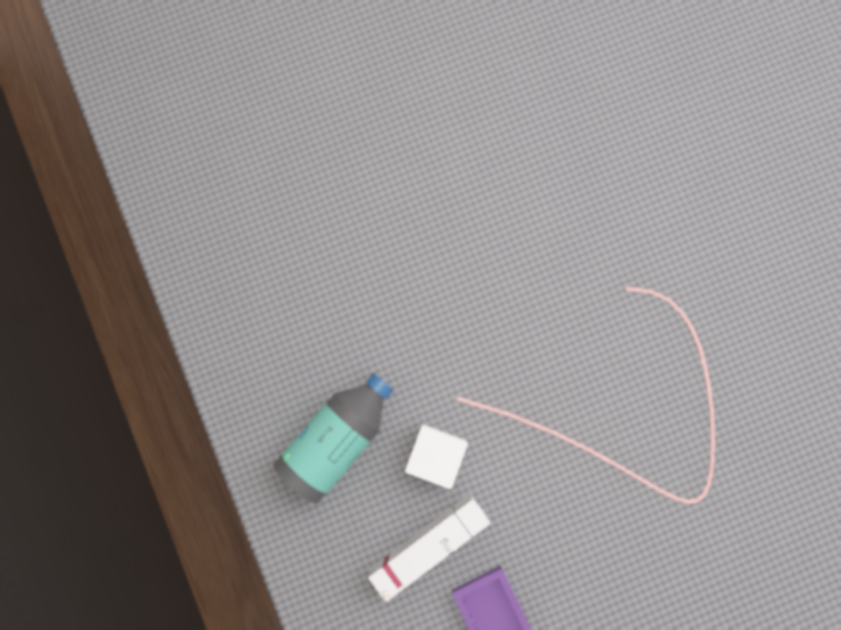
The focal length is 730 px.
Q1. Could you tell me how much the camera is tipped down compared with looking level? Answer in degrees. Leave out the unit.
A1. 84

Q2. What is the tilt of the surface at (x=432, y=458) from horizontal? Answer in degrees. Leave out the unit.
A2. 0

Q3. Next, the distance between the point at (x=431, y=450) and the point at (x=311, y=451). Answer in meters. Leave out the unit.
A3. 0.126

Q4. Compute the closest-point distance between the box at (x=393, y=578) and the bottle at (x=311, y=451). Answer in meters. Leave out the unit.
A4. 0.092

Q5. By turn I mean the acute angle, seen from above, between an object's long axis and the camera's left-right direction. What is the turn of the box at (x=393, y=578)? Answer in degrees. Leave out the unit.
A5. 36

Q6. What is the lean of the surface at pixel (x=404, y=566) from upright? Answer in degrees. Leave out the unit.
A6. 89

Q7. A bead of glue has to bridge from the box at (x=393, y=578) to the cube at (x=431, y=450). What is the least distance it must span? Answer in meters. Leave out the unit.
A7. 0.023

